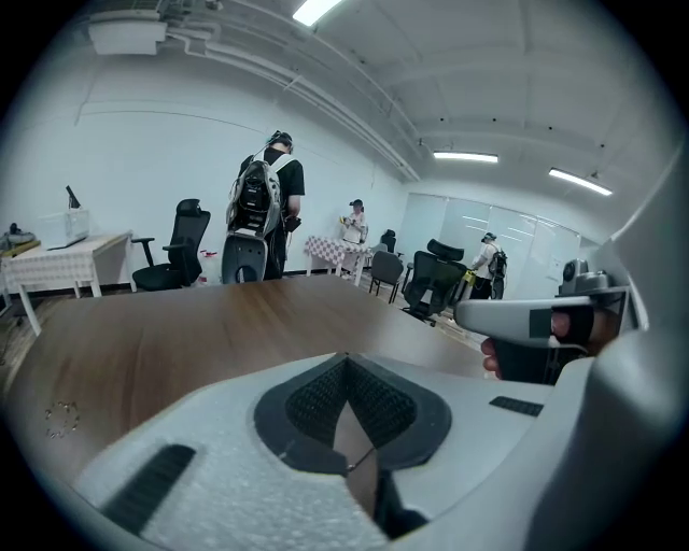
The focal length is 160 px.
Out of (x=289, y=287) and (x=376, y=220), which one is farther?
(x=376, y=220)

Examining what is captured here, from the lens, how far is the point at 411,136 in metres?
2.804

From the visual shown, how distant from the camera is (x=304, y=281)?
0.732 metres

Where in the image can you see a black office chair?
(178, 253)

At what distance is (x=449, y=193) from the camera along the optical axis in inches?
132.22

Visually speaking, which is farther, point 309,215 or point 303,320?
point 309,215

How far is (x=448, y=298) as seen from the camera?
1.522m

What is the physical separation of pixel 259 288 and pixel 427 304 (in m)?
1.570

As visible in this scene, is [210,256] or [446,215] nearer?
[210,256]

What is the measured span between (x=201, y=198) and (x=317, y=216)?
1.713 m

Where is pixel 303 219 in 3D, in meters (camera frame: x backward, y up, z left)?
(-2.489, 0.866, 0.660)

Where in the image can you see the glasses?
(361, 460)

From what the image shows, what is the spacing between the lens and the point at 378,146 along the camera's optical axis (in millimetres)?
2561

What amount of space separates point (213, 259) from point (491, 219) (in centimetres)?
502.6

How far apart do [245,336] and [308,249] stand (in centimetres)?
240.5

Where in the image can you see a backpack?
(265, 210)

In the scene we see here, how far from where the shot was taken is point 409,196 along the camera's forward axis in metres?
4.077

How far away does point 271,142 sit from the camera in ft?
3.087

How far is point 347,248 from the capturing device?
6.958ft

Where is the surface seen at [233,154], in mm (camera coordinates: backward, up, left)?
(-1489, 1448, 1354)
